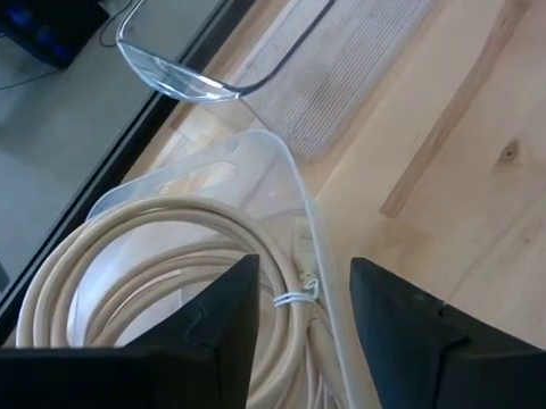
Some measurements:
The camera is separated from the spot at (245, 114) by 0.32 m.
Along the camera's viewing axis, the spot at (151, 78) is 0.24 m out.
The camera is separated from the spot at (372, 34) by 0.29 m.
The camera is separated from the spot at (378, 18) by 0.30 m.
Of the spot at (16, 192) and the spot at (241, 140), the camera is closer to the spot at (241, 140).
The distance from the camera to the spot at (465, 18) is 0.26 m.
